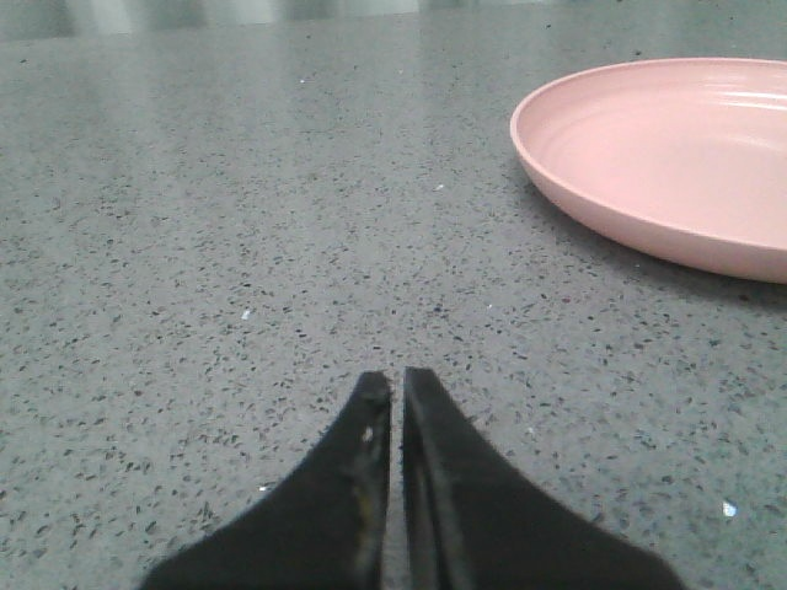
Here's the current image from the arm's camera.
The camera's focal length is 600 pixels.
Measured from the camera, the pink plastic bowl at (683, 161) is 29.5 cm away.
